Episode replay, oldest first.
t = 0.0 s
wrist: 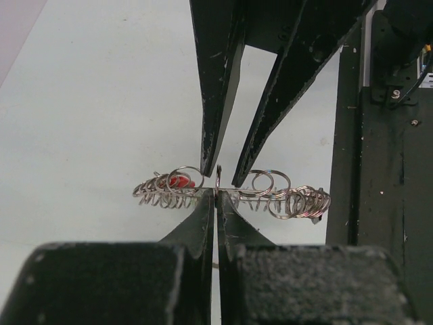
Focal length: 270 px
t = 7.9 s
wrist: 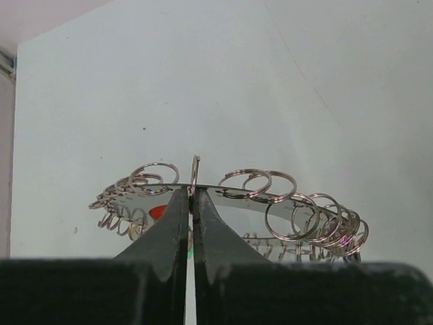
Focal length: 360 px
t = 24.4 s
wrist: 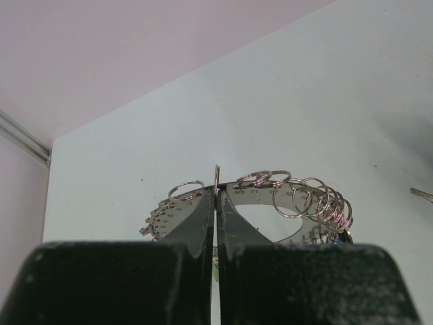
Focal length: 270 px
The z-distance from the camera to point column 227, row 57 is 66.0 centimeters.
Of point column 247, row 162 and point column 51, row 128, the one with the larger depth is point column 51, row 128.
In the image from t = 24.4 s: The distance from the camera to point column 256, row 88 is 56.7 centimeters.
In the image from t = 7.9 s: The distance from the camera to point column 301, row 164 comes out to 39.7 centimeters.
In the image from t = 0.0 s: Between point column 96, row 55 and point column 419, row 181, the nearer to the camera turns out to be point column 419, row 181.
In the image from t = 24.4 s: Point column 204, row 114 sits 57.1 centimeters from the camera.
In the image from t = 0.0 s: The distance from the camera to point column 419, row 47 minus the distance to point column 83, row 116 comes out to -11.5 centimeters.
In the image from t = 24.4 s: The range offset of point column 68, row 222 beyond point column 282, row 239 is 14.0 centimeters.
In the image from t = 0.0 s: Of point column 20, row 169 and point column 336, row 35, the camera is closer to point column 336, row 35.
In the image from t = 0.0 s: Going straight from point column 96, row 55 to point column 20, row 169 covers 28.3 centimeters.
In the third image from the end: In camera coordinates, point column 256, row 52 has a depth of 51.5 centimeters.
